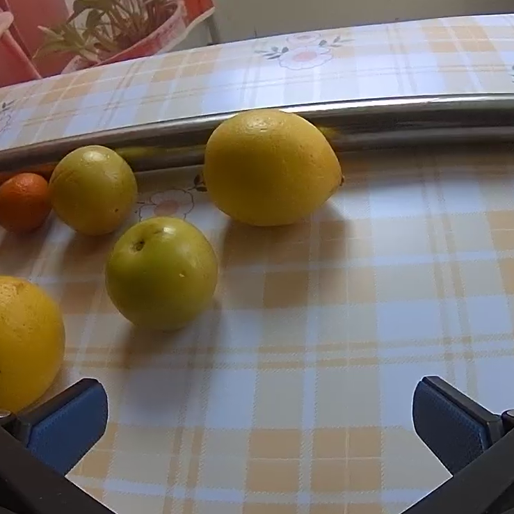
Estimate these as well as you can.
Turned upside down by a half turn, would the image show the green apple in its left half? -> No.
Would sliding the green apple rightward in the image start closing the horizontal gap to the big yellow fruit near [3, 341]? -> No.
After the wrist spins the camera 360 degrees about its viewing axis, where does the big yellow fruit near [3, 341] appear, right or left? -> Left.
